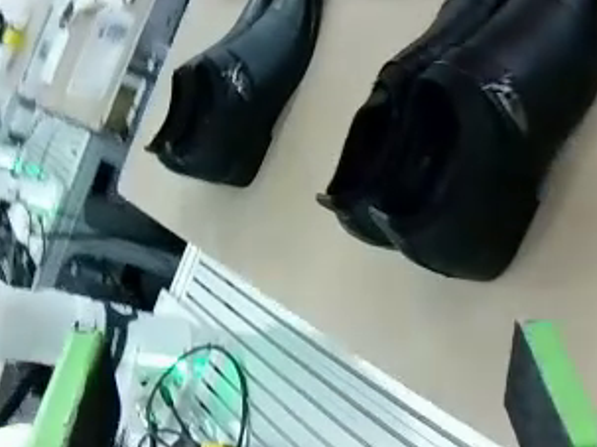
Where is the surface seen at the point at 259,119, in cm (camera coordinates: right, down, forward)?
(-4.4, -11.7, 79.3)

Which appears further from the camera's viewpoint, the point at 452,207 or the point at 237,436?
the point at 237,436

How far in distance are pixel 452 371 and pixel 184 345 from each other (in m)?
0.66

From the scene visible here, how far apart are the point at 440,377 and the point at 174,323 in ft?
2.16

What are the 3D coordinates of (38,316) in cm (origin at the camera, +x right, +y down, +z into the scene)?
(-36.8, 13.7, 96.2)

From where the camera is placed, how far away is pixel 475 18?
50.8 centimetres

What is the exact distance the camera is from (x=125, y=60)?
74.69 inches

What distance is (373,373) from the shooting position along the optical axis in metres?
0.77

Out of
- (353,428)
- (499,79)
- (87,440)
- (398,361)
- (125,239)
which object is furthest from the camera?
(125,239)

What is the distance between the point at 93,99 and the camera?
2016 mm

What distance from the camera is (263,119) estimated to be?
2.609ft

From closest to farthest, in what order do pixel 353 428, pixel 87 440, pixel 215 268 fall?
pixel 87 440
pixel 353 428
pixel 215 268

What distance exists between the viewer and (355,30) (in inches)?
28.94

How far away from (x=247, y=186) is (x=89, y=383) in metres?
0.68

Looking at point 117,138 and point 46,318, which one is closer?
point 46,318

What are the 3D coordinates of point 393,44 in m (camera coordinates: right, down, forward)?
(0.093, -0.173, 0.672)

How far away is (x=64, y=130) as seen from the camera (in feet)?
7.34

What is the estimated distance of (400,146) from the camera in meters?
0.47

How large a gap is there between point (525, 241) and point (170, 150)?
18.65 inches

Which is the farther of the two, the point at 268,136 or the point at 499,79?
the point at 268,136

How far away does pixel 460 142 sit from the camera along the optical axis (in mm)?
441

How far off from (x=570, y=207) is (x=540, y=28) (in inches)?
4.83

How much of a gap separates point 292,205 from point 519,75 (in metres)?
0.34
